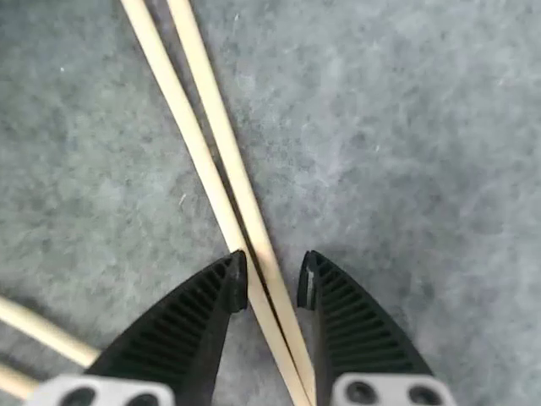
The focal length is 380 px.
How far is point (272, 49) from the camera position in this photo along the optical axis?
0.115 metres

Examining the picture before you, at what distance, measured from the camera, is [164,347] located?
0.283ft

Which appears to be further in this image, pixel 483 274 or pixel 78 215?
pixel 483 274

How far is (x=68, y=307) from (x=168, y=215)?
0.043 metres

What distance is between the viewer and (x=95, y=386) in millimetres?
70

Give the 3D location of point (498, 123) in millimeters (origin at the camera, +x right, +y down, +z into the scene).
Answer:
(76, -27, 132)

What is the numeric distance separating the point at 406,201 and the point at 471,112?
3.7cm

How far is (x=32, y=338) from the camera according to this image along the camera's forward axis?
0.120 m

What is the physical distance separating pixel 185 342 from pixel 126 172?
0.180ft

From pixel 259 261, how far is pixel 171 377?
0.052m

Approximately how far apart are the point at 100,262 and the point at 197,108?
56 millimetres

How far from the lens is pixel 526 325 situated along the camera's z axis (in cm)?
15.0

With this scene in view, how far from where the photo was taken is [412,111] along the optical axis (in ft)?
0.413

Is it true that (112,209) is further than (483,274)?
No

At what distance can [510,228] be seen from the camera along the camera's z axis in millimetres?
141

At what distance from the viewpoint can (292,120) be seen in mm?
120

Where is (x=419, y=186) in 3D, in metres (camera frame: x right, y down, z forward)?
(0.049, -0.006, 0.132)

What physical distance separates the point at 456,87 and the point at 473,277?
0.225 ft

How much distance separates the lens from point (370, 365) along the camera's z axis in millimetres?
82

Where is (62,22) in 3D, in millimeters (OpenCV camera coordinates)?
(-59, -50, 105)
